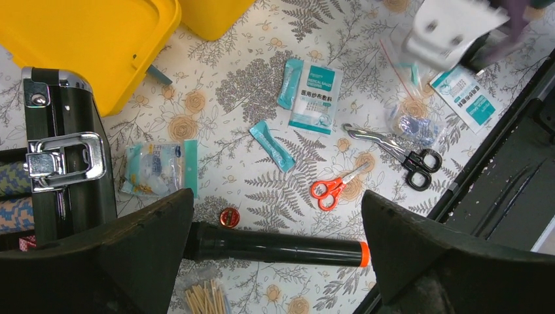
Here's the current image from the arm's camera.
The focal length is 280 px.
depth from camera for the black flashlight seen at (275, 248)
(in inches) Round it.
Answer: 13 inches
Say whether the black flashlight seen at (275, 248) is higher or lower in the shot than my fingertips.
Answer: Lower
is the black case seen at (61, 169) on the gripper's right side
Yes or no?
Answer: No
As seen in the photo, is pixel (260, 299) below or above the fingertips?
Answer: Below
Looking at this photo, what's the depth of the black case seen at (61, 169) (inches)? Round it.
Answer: 6 inches
